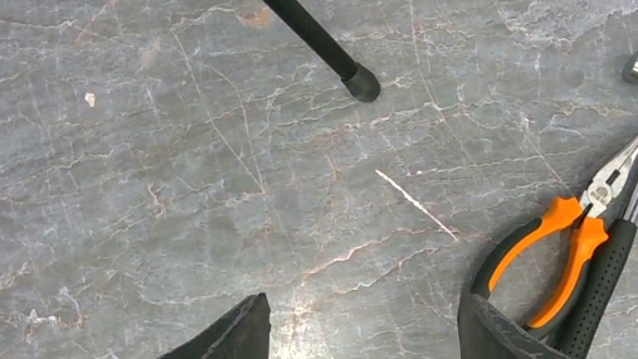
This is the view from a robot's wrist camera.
Q1. How far forward until the jaws are level with the orange handle near (x=590, y=236)? Use a full sentence.
A1. In the gripper's forward direction, the gap from the tips to the orange handle near (x=590, y=236) measures 0.131 m.

Q2. Is the orange handle near (x=590, y=236) positioned to the left or right of the gripper in this frame? Use a full sentence.
A2. To grasp the orange handle near (x=590, y=236), the jaws have to slide right.

